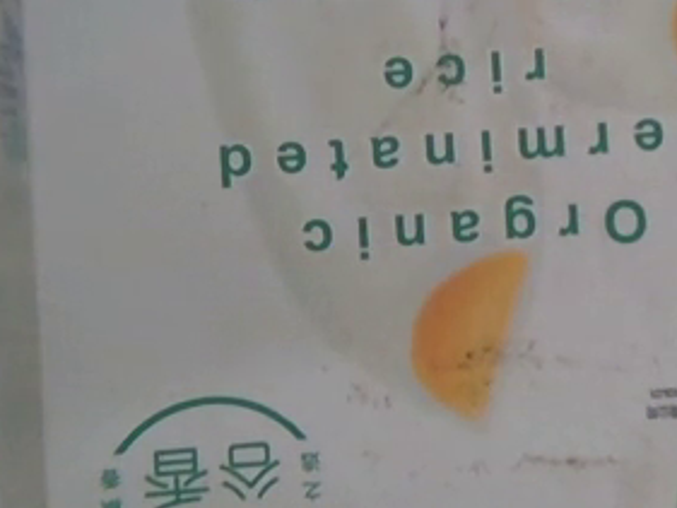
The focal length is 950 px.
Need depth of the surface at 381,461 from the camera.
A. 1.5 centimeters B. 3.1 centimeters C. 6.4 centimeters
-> C. 6.4 centimeters
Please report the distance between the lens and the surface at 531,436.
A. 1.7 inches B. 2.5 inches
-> B. 2.5 inches
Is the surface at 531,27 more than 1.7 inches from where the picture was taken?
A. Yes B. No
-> A. Yes
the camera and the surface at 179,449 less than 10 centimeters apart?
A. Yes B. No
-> A. Yes
